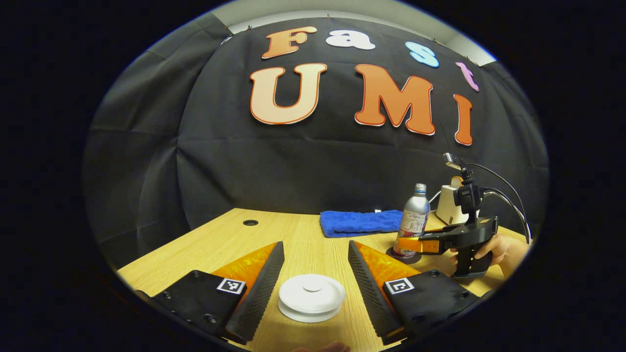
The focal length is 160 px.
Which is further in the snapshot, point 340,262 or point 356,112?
point 356,112

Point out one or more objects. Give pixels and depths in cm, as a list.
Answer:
- pale wood-grain table (303, 234): 44.0 cm
- round white teacup lid (312, 296): 13.4 cm
- fluffy blue towel (361, 222): 44.9 cm

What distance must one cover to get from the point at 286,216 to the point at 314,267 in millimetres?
337

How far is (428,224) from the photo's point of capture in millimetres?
447

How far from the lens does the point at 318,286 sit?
0.493 feet

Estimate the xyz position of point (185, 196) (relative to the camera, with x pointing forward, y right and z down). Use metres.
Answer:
(0.544, -0.601, 0.096)

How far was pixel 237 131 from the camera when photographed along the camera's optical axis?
0.54 meters

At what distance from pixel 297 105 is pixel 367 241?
567mm

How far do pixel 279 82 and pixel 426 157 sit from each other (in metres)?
0.69

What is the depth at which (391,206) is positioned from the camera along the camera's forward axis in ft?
1.94

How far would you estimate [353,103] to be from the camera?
0.51 meters

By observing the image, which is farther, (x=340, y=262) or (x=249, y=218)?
(x=249, y=218)

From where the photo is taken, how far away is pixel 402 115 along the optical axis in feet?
1.60

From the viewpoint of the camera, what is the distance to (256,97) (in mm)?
516

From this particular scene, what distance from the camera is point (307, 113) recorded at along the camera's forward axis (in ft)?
1.74

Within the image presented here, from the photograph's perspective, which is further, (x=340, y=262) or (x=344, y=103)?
(x=344, y=103)

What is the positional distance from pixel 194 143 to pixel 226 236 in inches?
18.41

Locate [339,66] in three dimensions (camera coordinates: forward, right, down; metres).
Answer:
(0.472, 0.102, -0.513)
